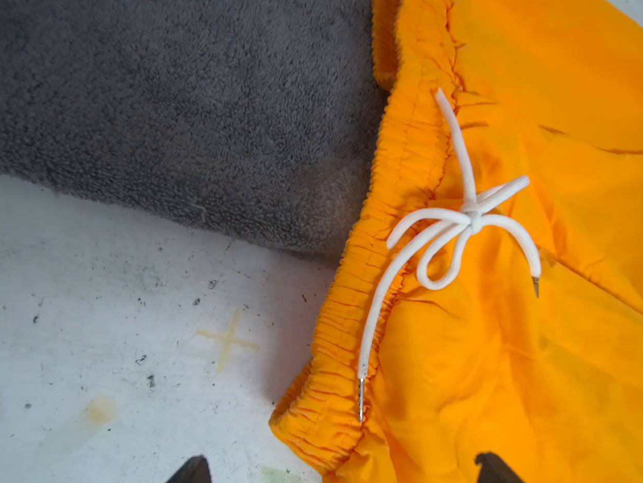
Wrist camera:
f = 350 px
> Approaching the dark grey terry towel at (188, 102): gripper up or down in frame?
up
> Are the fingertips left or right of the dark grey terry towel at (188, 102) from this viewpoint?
right
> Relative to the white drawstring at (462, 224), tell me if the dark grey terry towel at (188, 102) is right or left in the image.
left
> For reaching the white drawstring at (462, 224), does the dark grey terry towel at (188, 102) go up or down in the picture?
down
